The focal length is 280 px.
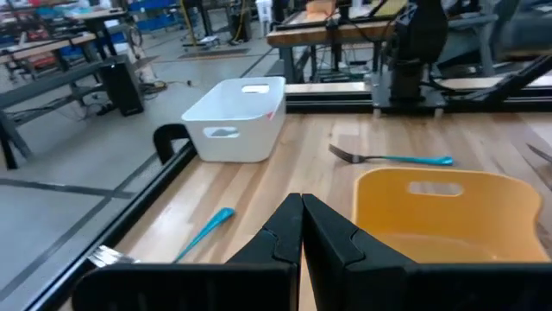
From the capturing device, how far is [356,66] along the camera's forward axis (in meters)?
2.99

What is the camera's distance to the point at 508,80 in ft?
1.53

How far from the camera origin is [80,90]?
3396mm

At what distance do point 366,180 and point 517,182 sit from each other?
121 millimetres

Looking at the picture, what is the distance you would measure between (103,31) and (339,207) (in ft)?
14.04

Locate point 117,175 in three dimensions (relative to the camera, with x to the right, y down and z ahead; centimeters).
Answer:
(-124.3, 14.0, 215.7)

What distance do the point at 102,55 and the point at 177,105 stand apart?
1.34 m

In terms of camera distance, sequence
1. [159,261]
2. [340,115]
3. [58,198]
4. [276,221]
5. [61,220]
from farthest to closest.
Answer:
1. [58,198]
2. [61,220]
3. [340,115]
4. [159,261]
5. [276,221]

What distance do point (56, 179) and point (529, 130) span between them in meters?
2.84

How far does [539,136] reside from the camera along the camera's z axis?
41.6cm

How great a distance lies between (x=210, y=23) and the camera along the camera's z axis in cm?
539.5

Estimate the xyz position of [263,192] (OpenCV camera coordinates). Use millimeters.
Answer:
(-20, 48, 389)

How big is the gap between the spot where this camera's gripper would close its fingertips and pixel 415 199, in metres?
0.21

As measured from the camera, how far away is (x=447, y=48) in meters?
1.64

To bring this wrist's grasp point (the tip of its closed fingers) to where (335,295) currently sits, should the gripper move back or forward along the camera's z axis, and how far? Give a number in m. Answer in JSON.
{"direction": "back", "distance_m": 0.044}

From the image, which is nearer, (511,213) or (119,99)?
(511,213)

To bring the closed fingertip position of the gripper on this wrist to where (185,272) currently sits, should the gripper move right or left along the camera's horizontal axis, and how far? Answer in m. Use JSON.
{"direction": "left", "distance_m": 0.021}

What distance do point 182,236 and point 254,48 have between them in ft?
16.70

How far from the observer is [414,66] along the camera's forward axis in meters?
0.49

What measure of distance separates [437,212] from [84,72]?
3908mm

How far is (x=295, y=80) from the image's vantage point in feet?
5.35

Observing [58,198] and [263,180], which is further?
[58,198]

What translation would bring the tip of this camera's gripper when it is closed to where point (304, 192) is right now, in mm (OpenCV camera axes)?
(27, 27, 269)

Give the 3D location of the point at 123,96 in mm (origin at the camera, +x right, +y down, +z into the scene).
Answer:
(-1778, -709, 3205)

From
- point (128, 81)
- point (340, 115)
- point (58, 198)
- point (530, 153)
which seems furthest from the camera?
point (128, 81)

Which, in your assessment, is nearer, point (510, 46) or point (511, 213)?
point (510, 46)

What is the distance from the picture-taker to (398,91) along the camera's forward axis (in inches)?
20.63
